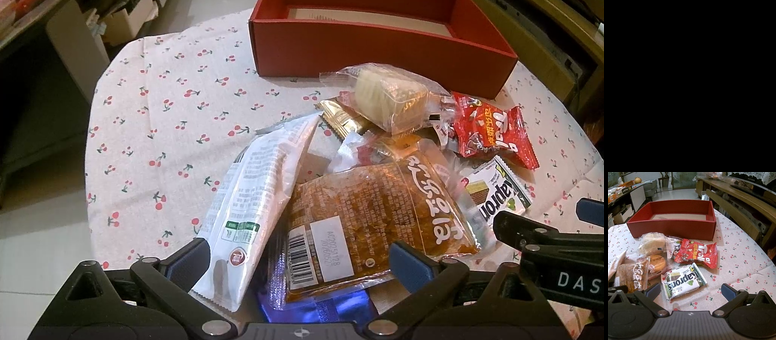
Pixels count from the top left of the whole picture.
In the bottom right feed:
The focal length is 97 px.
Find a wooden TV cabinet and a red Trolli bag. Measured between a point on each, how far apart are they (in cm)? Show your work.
Wooden TV cabinet: at (754, 204), depth: about 24.5 cm
Red Trolli bag: at (697, 254), depth: about 23.5 cm
Offset in the image plane: about 28.7 cm
Depth offset = 24.5 - 23.5 = 1.0 cm
Distance = sqrt(offset in the image plane^2 + depth offset^2) = sqrt(28.7^2 + 1.0^2) = 28.7 cm
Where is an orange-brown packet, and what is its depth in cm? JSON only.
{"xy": [631, 276], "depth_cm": 15.4}
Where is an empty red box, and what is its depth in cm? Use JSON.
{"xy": [674, 228], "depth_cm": 26.2}
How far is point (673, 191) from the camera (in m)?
1.81
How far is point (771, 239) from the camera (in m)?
0.26
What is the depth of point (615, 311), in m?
0.04
